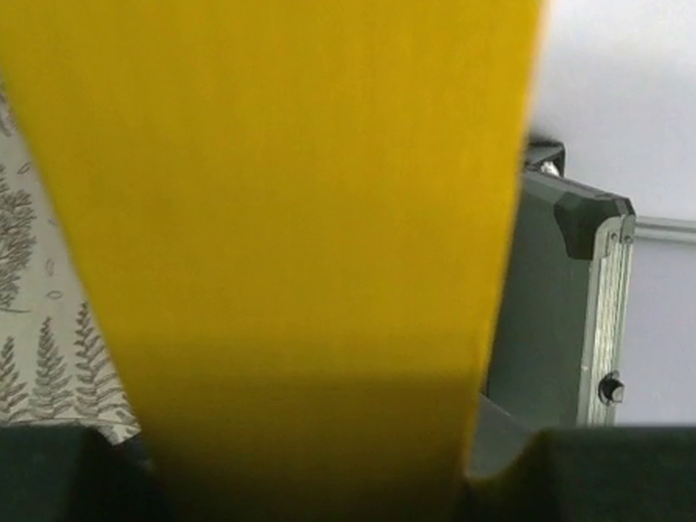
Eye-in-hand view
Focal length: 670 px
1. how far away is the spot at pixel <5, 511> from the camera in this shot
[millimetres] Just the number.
32
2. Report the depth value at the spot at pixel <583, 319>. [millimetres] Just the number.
564
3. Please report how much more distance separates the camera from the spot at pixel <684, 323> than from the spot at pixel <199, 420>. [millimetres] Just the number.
894
